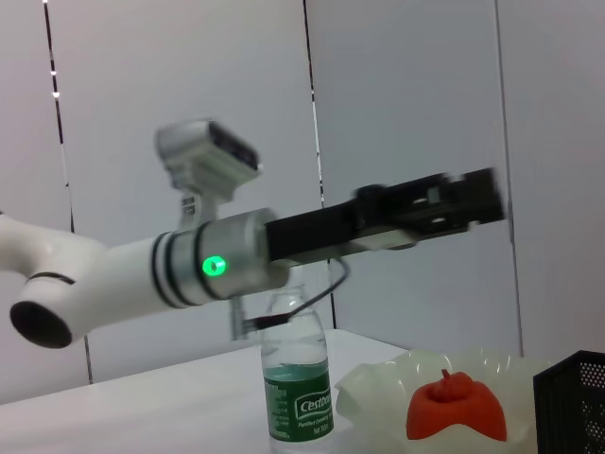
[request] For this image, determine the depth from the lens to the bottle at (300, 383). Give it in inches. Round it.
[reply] 20 in
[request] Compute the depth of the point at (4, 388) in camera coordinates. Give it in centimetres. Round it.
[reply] 82 cm
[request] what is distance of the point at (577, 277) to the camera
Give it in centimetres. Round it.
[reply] 59 cm
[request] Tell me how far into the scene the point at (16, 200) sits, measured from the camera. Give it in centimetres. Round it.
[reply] 82 cm
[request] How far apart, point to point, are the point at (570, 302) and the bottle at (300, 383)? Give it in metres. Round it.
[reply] 0.30 m
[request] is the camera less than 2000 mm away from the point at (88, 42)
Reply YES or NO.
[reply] YES
